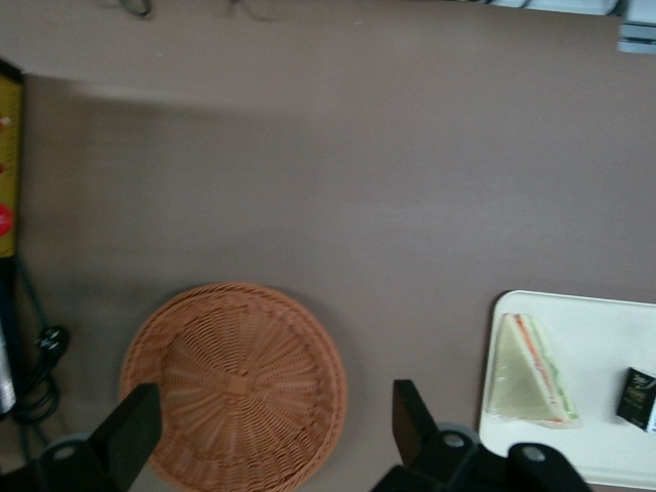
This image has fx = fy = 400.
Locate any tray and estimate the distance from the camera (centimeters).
(615, 338), 56 cm

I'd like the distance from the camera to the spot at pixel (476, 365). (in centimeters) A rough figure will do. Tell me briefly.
In this image, the depth of the spot at pixel (476, 365) is roughly 57 cm.

